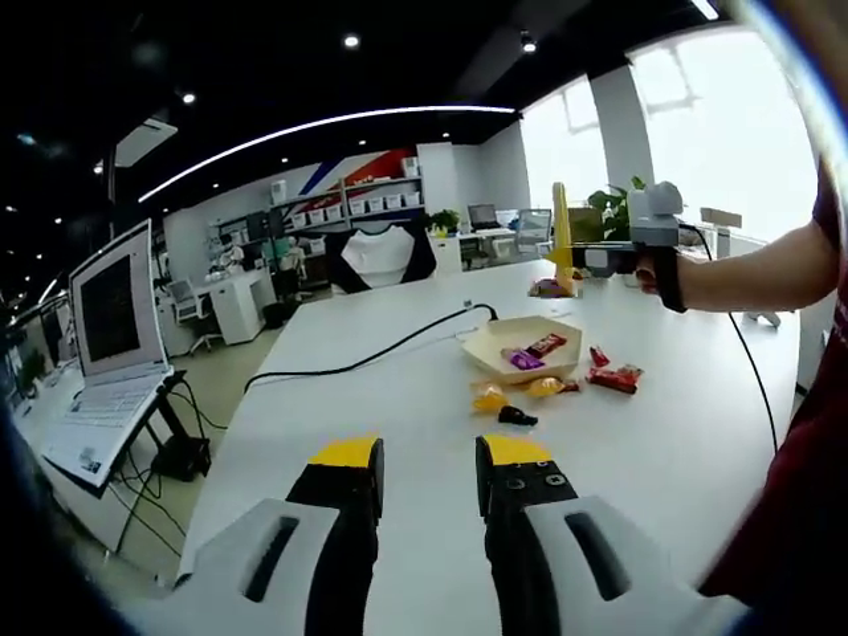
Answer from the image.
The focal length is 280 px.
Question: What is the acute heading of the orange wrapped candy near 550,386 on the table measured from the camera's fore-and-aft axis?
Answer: Around 81 deg.

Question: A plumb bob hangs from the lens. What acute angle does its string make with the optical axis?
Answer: Around 70 deg.

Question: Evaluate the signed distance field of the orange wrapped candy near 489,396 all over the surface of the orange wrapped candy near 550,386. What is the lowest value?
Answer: Around 34 mm.

